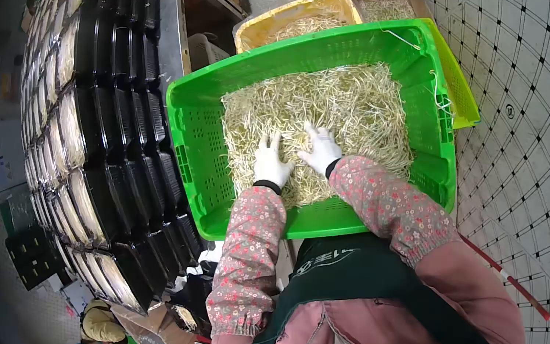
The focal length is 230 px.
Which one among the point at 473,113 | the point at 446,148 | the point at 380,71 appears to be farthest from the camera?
the point at 473,113

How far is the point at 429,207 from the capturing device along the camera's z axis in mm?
263

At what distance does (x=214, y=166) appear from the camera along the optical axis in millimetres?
598

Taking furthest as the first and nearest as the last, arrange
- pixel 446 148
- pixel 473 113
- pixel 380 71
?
pixel 473 113, pixel 380 71, pixel 446 148

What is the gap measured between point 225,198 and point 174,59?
1.411ft

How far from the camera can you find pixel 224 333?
0.835 feet

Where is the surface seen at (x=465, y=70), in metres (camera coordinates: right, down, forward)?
(0.896, -0.477, 0.698)

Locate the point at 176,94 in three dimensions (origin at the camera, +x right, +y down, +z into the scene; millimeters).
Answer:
(-239, -184, 487)

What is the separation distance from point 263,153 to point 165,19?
539 mm

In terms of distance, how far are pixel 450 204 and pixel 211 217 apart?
0.555m

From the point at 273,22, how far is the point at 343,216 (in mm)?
698

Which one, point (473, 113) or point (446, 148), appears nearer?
point (446, 148)

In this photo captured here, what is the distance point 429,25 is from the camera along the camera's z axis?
75.8 cm

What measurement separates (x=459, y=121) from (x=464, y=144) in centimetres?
38.5

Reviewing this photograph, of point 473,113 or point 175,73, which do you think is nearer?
point 175,73

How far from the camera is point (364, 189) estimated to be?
0.385 meters

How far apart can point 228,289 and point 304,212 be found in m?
0.296

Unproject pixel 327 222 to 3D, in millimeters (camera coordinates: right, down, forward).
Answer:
(116, 115, 490)

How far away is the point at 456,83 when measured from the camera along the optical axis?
766 mm

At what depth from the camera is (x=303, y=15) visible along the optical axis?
67.7 centimetres

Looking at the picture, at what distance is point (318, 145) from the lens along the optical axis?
0.526 meters

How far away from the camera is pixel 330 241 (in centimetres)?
48.9
